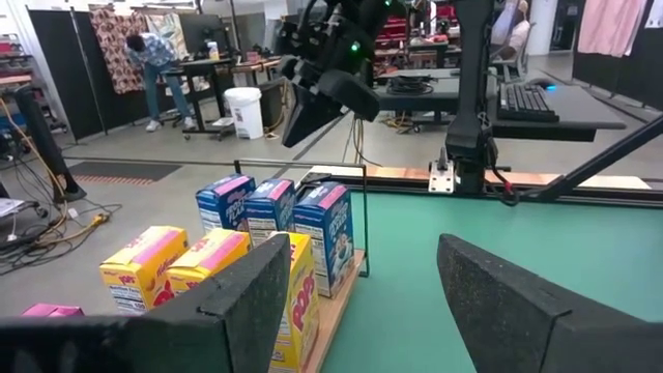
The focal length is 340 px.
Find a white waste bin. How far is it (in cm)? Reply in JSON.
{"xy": [247, 112], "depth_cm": 423.7}
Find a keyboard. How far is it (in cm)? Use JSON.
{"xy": [528, 102], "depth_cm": 106.0}
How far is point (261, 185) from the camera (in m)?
0.433
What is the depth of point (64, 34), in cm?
426.4
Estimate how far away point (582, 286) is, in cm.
45.0
